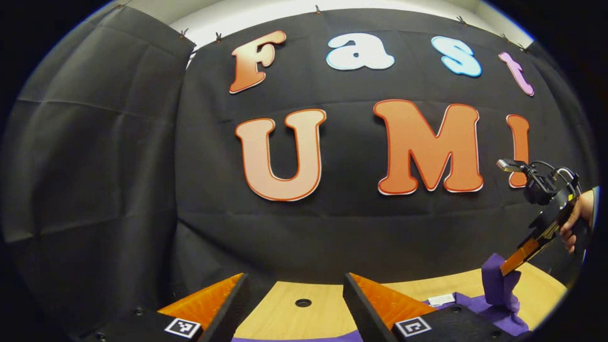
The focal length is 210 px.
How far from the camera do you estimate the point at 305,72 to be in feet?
2.097

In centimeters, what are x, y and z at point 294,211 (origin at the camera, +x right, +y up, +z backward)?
(-3.1, -15.2, -64.6)

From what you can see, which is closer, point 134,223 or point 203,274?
point 134,223

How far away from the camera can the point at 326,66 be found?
0.615 metres

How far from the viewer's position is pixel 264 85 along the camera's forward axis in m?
0.688

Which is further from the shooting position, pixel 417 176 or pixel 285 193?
pixel 285 193

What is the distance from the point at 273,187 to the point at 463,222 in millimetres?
659

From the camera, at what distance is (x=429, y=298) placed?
414 millimetres

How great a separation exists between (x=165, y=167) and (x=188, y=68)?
0.598m

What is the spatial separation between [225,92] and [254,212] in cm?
56.7

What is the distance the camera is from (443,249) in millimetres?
518

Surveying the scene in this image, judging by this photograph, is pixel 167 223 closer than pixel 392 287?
No

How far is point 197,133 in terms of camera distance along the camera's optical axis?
0.734 meters

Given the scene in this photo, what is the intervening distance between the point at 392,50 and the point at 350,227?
0.711 meters

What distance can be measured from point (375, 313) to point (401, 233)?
0.565 m

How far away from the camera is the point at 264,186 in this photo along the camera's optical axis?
0.669 metres

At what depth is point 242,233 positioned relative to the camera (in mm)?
699

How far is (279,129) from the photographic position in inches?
25.68

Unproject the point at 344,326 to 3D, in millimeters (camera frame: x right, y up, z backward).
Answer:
(111, -444, -359)

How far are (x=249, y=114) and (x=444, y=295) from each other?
3.200 ft

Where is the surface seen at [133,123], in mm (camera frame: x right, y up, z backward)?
(-658, 235, -558)
